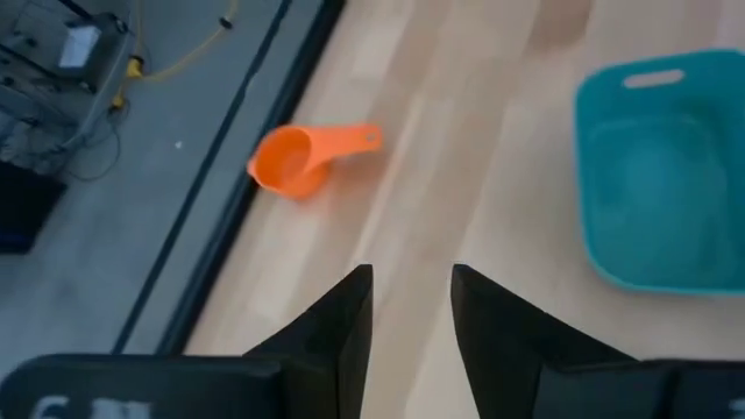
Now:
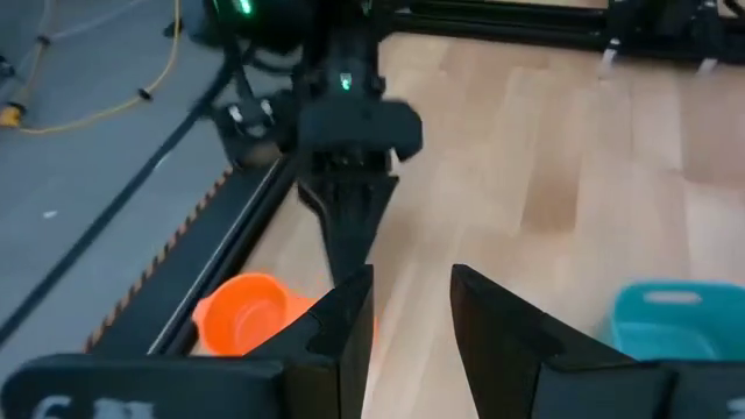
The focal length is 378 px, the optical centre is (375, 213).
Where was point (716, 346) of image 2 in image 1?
[711, 130]
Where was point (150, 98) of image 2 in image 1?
[231, 26]
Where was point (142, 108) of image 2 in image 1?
[227, 37]
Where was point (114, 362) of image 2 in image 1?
on the gripper
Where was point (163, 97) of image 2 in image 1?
[241, 23]
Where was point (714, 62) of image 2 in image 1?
out of view
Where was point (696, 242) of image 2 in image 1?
[729, 25]
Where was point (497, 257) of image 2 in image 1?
[499, 83]
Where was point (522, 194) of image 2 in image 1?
[531, 17]
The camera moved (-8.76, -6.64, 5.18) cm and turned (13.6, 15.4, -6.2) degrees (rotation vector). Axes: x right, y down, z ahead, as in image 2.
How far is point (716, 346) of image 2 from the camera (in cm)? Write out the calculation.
In image 1: (711, 130)
Lens distortion: small
Without the rotation = (711, 130) rotated by (-13.6, -15.4, 6.2) degrees = (560, 253)
Disparity in x = 560 - 716 = -156 px
Pixels from centre = 560 - 375 = 185 px
Depth = (focal length * move right - pixels from centre * move ahead) / disparity = (378 * (-8.76) - 185 * 5.18) / (-156) = (-3311.28 - 958.3) / (-156) = -4269.58 / (-156) = 27.4 cm
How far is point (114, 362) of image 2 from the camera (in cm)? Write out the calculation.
In image 1: it moves with the camera, so can't triangulate
Depth by eye ~ 3.5 cm
